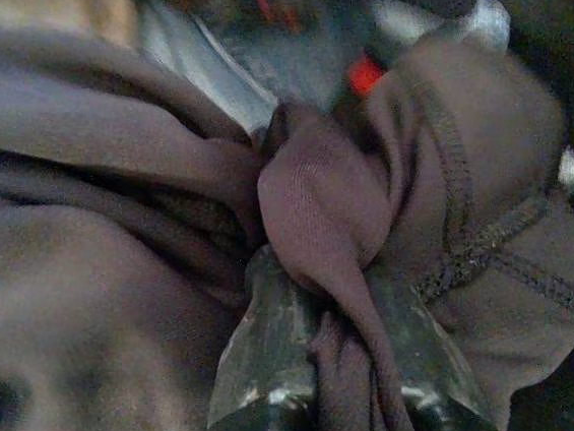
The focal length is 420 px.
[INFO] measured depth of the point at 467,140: 9.6 centimetres
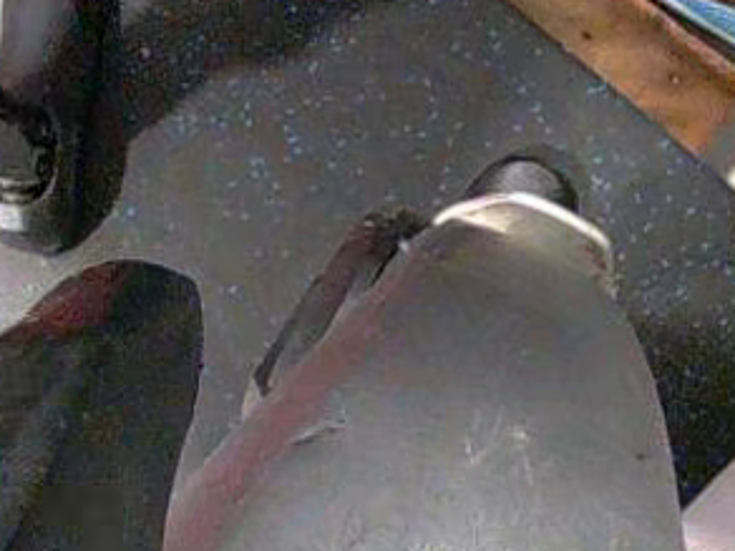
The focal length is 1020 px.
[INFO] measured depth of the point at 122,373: 7.7 centimetres
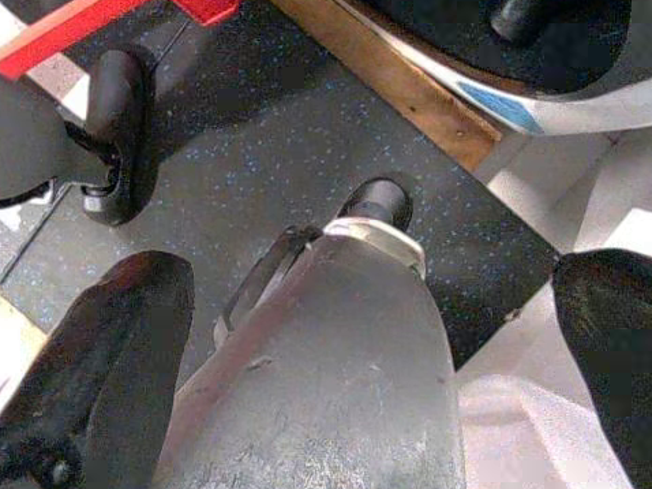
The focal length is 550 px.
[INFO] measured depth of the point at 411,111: 62.9 centimetres
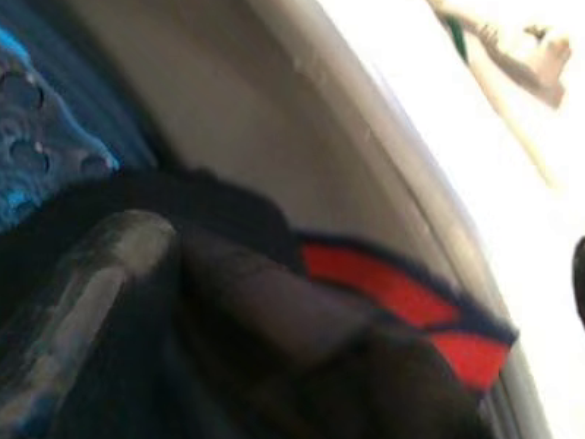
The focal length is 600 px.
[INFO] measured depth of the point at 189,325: 10.4 centimetres
